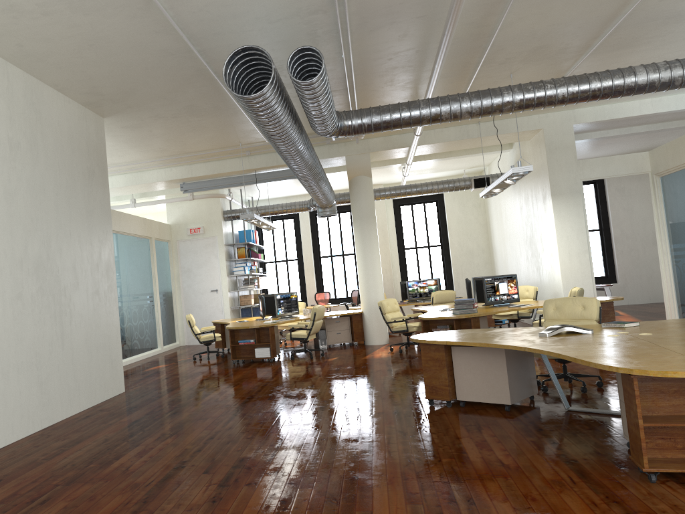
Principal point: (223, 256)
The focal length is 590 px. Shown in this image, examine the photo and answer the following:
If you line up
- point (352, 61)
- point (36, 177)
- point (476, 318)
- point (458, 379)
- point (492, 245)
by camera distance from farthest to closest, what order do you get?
point (492, 245), point (476, 318), point (352, 61), point (36, 177), point (458, 379)

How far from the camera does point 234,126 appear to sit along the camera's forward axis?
1085 cm

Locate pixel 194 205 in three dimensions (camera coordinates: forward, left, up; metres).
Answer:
(17.06, 0.83, 1.47)

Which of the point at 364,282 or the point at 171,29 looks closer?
the point at 171,29

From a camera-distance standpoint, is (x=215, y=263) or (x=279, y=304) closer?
(x=279, y=304)

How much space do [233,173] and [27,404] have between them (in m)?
8.11

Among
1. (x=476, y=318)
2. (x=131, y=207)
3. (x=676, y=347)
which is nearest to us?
(x=676, y=347)

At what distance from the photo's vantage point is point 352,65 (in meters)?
8.16

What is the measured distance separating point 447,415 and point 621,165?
8493mm

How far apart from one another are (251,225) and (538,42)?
12.5 m

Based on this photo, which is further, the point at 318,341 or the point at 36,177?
the point at 318,341

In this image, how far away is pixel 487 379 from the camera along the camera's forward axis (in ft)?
20.0

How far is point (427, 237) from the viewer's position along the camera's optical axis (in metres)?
19.3

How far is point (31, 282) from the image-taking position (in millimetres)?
7196

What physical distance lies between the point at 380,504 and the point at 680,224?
10.2 m

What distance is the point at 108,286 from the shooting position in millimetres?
9236

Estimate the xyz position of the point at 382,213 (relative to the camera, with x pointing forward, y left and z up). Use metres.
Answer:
(19.12, -5.12, 1.39)

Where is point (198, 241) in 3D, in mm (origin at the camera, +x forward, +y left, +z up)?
(17026, 736, 432)

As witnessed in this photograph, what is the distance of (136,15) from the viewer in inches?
247

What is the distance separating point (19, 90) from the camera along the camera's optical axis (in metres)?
7.35

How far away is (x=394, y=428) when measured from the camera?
5.68 metres

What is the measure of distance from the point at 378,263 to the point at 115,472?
921 cm

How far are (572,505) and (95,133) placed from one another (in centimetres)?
790
